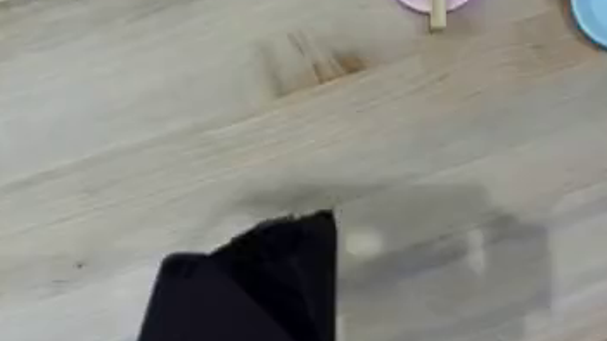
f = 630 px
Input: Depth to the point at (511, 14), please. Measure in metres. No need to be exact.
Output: 0.48 metres
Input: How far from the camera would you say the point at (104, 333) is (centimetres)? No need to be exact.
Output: 47 centimetres
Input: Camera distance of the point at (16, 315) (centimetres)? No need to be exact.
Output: 48 centimetres
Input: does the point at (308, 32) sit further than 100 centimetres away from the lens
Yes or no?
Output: No
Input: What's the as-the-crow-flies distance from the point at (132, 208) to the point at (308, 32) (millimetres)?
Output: 189 millimetres
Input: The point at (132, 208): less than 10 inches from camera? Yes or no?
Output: No
